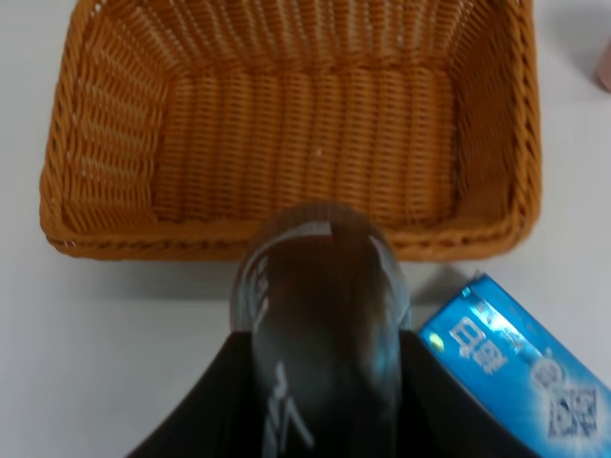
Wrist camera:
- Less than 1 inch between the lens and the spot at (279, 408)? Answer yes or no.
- no
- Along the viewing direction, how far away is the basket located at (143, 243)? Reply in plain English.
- By my estimate, the basket located at (143, 243) is 13.2 inches from the camera.
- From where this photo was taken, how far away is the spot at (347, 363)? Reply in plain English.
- Relative to the camera, the spot at (347, 363) sits at a depth of 3.2 inches.
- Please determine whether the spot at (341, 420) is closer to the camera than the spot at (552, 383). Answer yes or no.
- yes
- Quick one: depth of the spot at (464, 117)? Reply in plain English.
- By my estimate, the spot at (464, 117) is 15.1 inches from the camera.
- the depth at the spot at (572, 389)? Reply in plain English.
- In camera coordinates, the spot at (572, 389) has a depth of 12.3 inches.
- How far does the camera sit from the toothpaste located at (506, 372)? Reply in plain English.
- The toothpaste located at (506, 372) has a depth from the camera of 12.6 inches.
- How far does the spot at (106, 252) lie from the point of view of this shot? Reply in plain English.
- Relative to the camera, the spot at (106, 252) sits at a depth of 13.4 inches.
